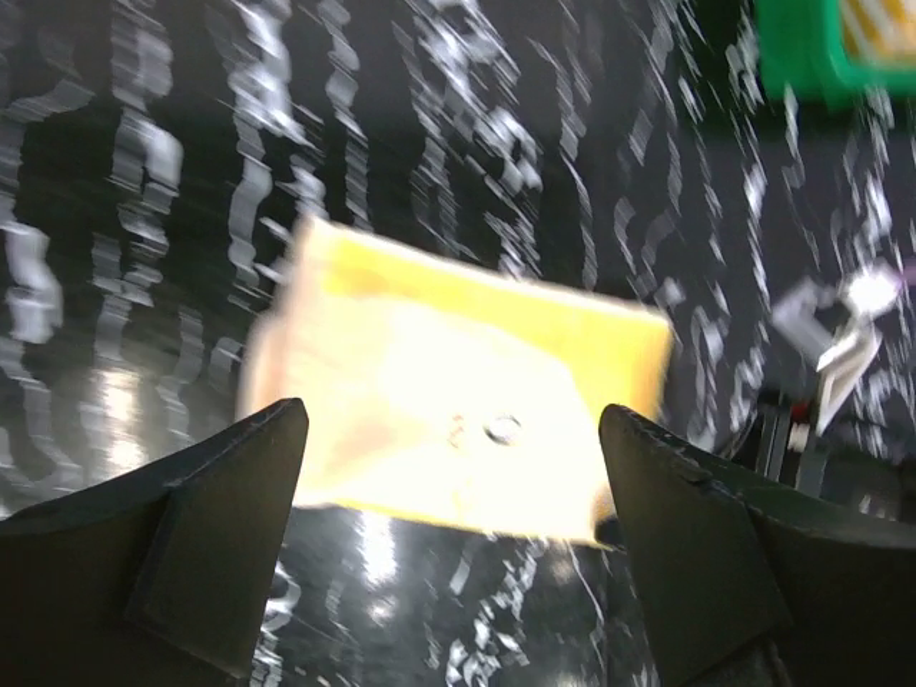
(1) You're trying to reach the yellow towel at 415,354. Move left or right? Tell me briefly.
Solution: My answer: left.
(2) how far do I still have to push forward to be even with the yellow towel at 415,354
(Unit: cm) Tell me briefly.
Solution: 10.4 cm or so.
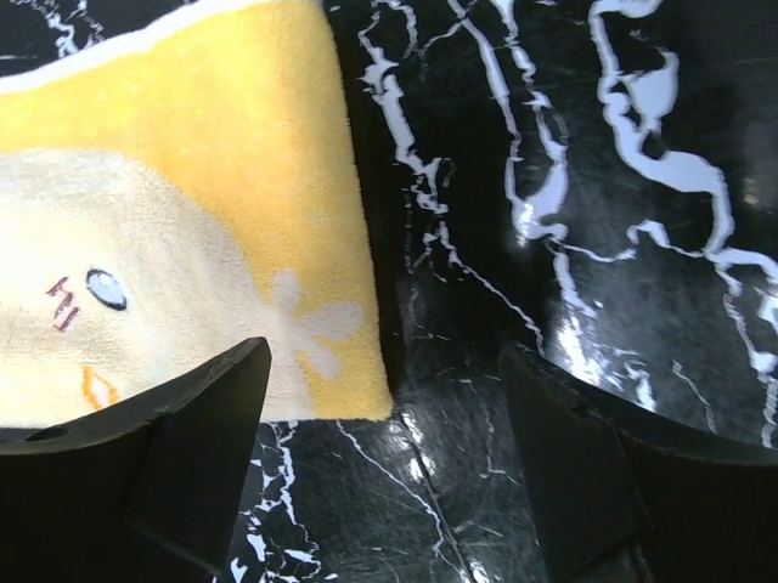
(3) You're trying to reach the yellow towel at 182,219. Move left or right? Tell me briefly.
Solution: My answer: left.
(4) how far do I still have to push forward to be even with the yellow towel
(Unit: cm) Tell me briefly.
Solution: 4.5 cm or so.
